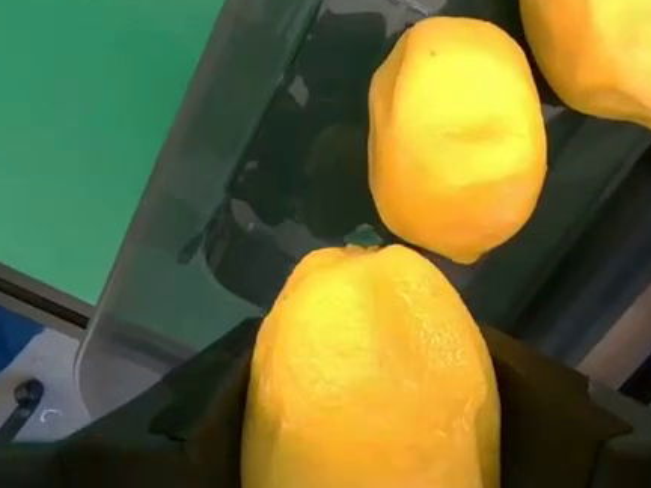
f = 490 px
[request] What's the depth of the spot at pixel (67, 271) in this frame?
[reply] 19.0 cm
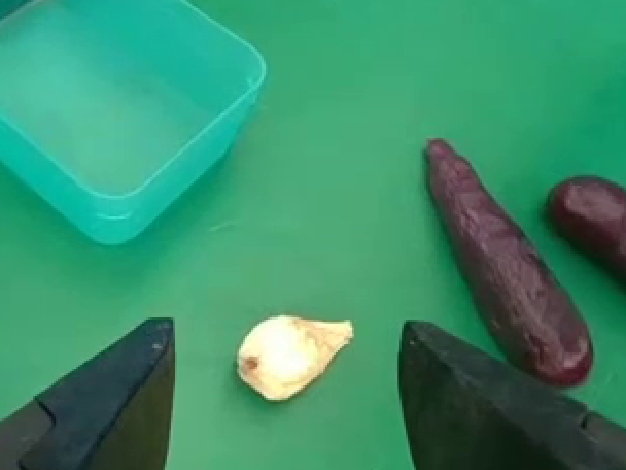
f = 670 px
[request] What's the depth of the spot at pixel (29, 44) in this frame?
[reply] 38.9 cm
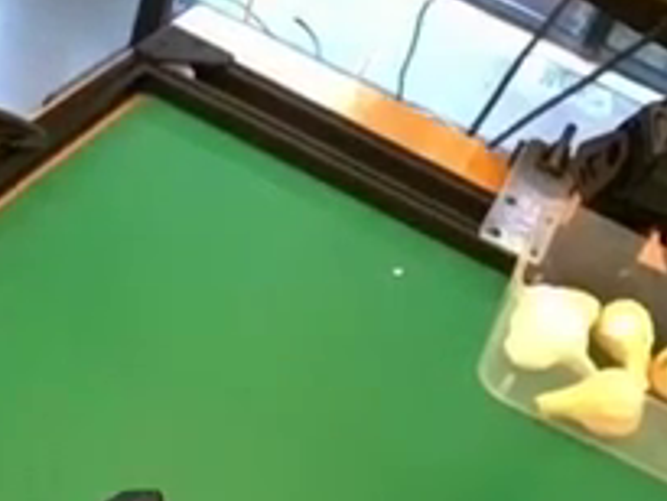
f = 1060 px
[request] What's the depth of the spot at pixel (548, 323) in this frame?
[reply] 67.2 cm
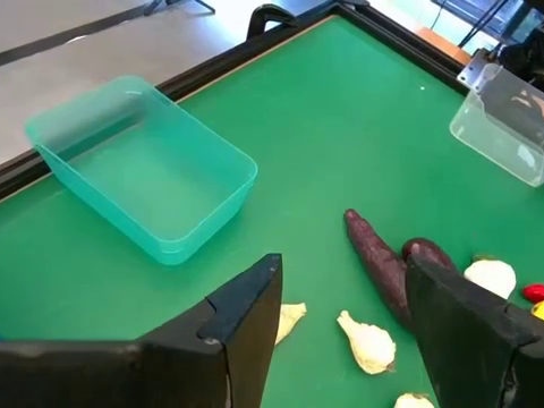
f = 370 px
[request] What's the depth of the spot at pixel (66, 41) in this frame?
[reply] 169.6 cm
